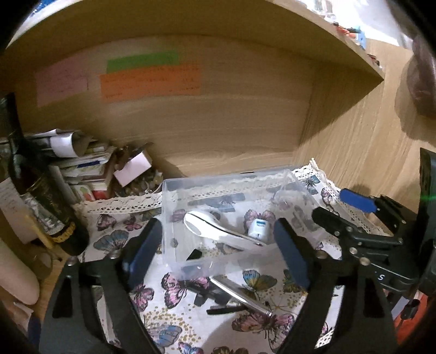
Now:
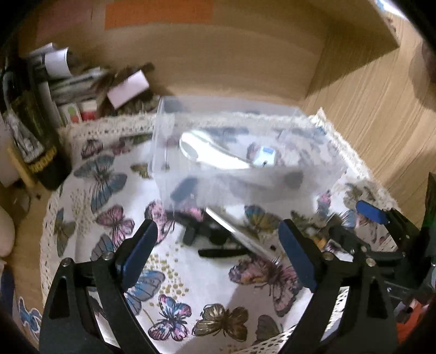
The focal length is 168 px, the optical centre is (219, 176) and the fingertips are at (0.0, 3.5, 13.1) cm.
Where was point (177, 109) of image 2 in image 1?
[178, 187]
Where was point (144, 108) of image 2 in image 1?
[149, 187]
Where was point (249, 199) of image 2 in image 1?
[246, 265]
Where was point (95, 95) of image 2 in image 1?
[104, 177]
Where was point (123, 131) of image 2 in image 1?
[133, 208]
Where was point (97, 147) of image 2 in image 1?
[111, 222]
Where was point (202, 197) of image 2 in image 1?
[207, 268]
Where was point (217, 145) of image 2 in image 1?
[216, 223]
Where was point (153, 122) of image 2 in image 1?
[159, 200]
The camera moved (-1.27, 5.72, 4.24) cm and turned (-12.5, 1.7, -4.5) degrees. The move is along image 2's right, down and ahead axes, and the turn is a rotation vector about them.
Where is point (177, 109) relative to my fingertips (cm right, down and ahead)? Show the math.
Match in image 1: (178, 187)
Lens distortion: too large to triangulate
Depth by eye ≈ 25.5 cm
Right of the camera ≈ -6.9 cm
Down from the camera ≈ -11.0 cm
Offset = (right, down, depth) − fingertips = (-6.9, -11.0, 25.5) − (0.0, 3.5, 13.1) = (-6.9, -14.5, 12.4) cm
Between the fingers? no
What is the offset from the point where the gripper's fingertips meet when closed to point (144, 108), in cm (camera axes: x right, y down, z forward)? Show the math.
Match in image 1: (149, 187)
Lens distortion: too large to triangulate
Depth by eye ≈ 24.0 cm
Right of the camera ≈ -12.3 cm
Down from the camera ≈ -11.2 cm
Offset = (right, down, depth) − fingertips = (-12.3, -11.2, 24.0) − (0.0, 3.5, 13.1) = (-12.3, -14.7, 10.9) cm
Between the fingers? no
